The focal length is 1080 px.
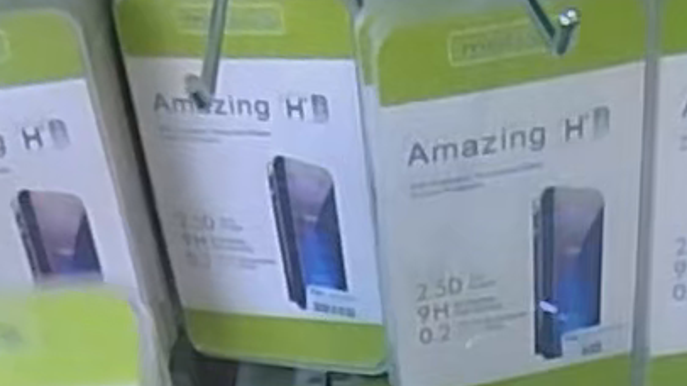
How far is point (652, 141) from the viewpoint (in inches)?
13.97

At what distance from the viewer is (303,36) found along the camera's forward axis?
0.366 m

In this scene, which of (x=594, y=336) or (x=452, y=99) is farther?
(x=594, y=336)

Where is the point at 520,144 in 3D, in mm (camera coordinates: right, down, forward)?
(56, -15, 346)

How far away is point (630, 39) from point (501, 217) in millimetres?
70

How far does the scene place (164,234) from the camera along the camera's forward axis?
43.4 cm

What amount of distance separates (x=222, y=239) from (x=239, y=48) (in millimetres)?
87

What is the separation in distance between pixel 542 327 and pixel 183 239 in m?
0.145

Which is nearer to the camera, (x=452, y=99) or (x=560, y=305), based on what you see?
(x=452, y=99)

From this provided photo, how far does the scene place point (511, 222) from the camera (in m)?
0.360

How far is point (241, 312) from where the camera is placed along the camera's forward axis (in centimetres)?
44.3

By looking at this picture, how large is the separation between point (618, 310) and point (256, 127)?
0.146 meters

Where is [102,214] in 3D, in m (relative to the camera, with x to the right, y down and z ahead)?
(-0.086, 0.008, 0.388)

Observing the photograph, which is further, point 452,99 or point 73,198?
point 73,198

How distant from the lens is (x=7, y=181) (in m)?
0.379

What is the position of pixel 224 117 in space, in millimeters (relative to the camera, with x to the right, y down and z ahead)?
(-43, -27, 393)

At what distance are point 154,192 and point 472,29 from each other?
0.157 metres

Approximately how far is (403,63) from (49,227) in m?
0.148

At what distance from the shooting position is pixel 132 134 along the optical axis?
1.346 feet

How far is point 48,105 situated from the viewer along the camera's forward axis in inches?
14.44

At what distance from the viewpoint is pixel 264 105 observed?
0.388 meters
